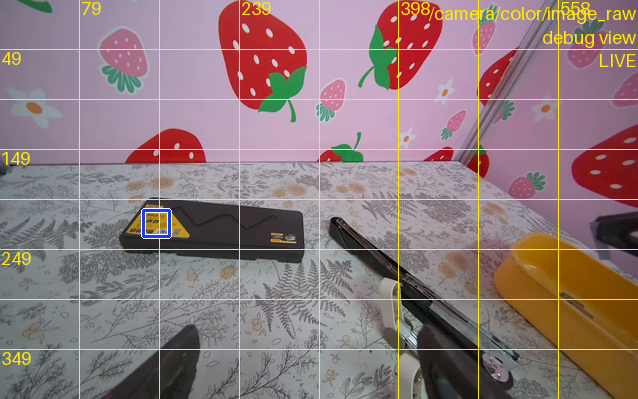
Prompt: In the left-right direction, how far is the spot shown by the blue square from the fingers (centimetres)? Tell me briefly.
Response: 21.4 cm to the left, more or less.

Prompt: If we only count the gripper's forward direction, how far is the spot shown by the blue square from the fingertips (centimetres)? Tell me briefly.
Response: Approximately 21.6 cm.

